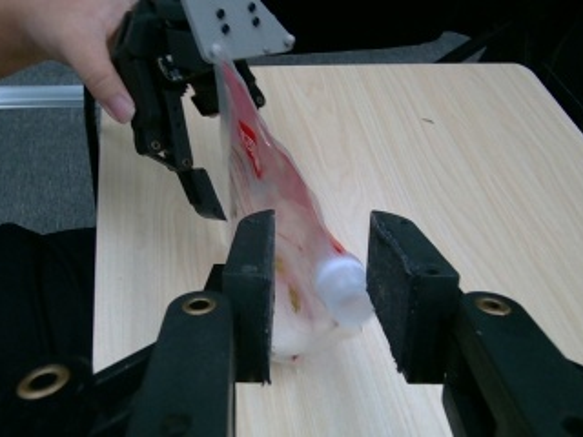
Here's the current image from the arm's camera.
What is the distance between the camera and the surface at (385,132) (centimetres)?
Roughly 46.7 centimetres
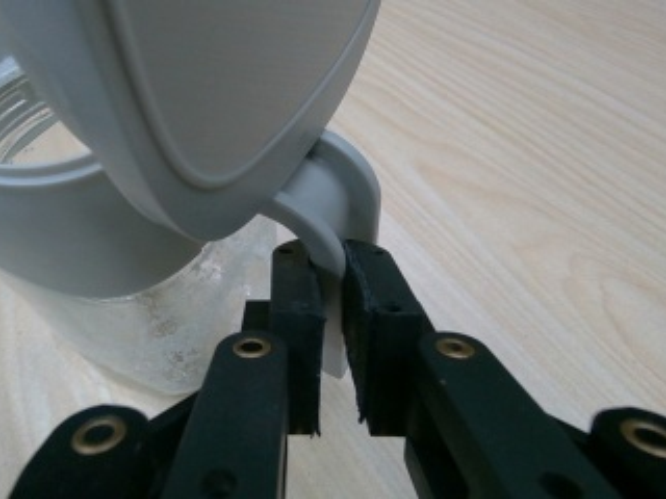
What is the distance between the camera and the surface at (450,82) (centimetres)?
Roughly 26.3 centimetres
